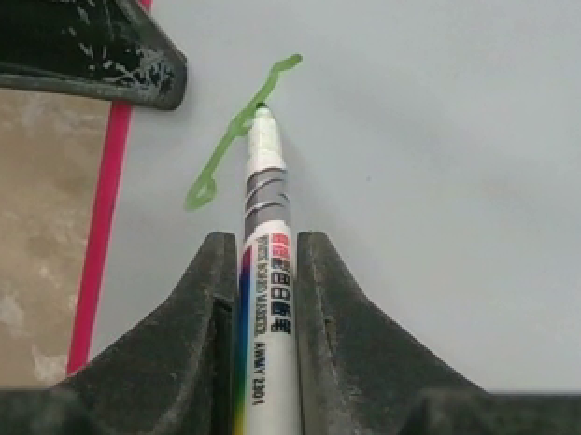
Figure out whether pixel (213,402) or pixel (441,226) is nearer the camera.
Pixel (213,402)
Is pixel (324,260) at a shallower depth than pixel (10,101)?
Yes
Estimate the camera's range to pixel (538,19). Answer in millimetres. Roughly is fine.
Approximately 210 mm
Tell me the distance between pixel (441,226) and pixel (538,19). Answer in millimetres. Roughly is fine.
Approximately 62 mm
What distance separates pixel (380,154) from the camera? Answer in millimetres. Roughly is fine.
Approximately 224 mm
